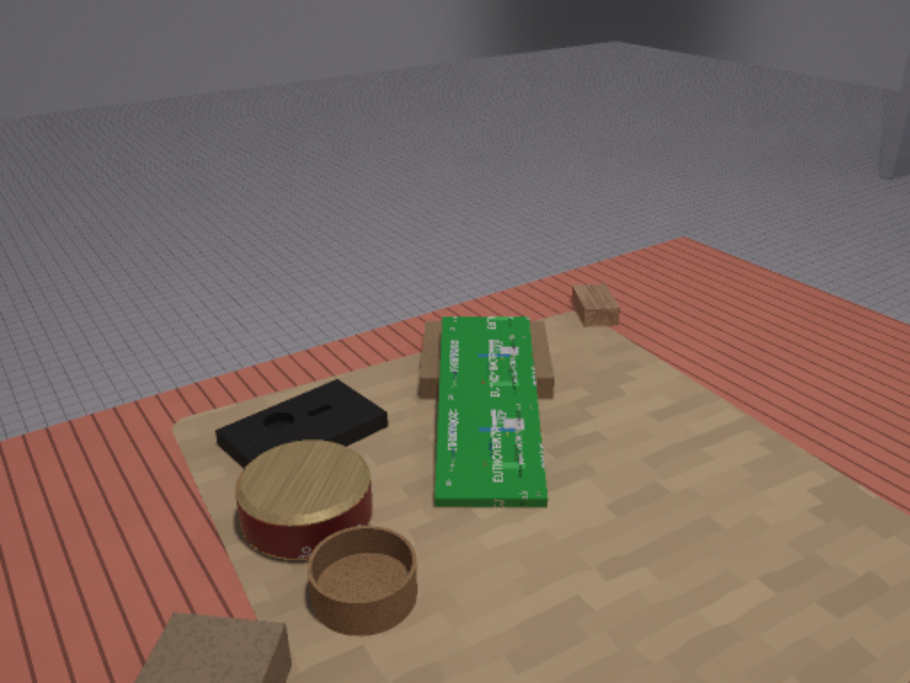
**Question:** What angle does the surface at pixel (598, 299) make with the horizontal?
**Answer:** Approximately 1°.

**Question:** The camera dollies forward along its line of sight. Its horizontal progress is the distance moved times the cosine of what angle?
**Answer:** Approximately 28°.

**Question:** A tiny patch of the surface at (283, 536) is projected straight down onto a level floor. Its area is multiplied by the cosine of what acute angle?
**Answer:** Approximately 90°.

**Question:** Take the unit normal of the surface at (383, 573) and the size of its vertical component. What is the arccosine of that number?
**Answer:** Approximately 0°.

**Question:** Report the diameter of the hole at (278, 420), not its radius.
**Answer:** Approximately 0.02 m.

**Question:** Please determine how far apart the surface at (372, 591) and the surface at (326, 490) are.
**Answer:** Approximately 0.07 m.

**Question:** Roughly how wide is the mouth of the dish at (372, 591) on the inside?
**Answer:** Approximately 0.06 m.

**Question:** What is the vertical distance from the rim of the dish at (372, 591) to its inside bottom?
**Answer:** Approximately 0.02 m.

